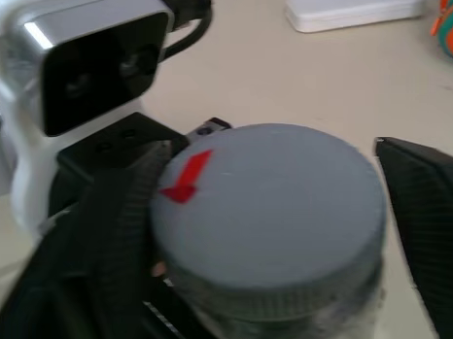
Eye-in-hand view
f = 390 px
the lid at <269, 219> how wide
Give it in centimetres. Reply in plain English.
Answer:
Somewhere near 4.7 centimeters.
